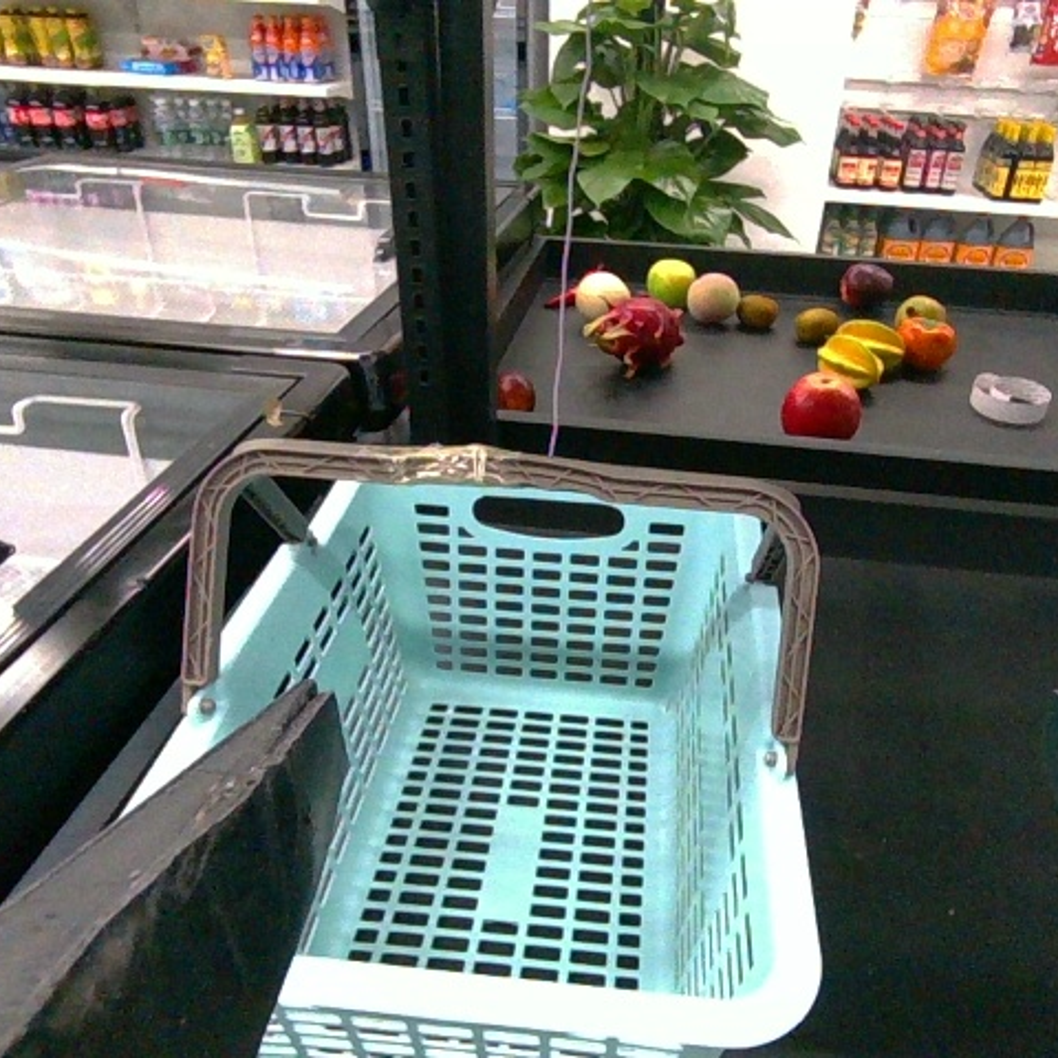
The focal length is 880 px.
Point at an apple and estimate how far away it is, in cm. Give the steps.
Position in the image: (821, 406)
Edge pixels: (783, 404), (860, 404)
Apparent span = 860 − 783 = 77 px
True span ≈ 9.3 cm
Distance from the camera = focal length × true span / apparent span = 880 × 9.3 / 77 = 106.3 cm
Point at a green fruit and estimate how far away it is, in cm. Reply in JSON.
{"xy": [816, 325], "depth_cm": 139.6}
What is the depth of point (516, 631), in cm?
67.8
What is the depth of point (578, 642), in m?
0.680
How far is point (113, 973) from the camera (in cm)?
6.3
